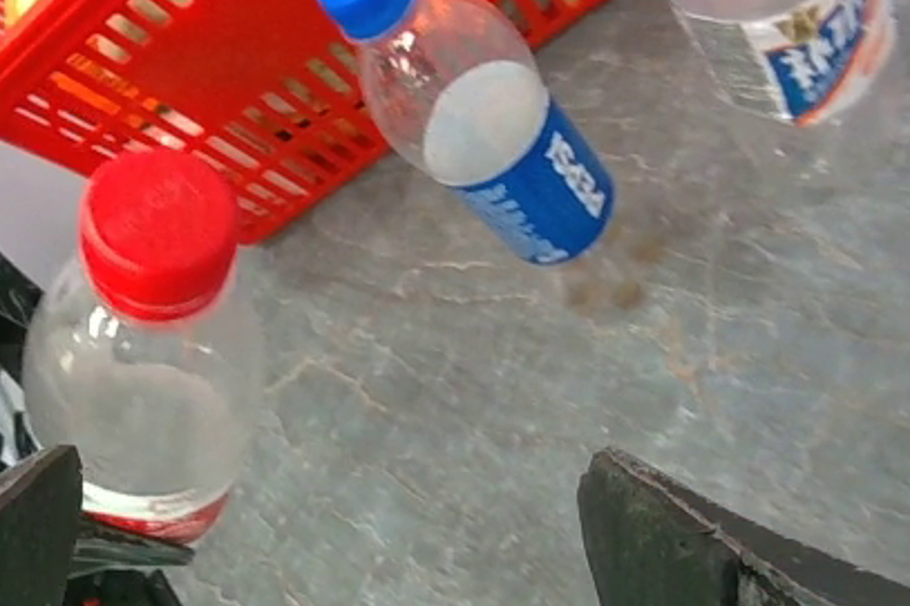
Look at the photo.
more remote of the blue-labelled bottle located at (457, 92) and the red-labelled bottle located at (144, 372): The blue-labelled bottle.
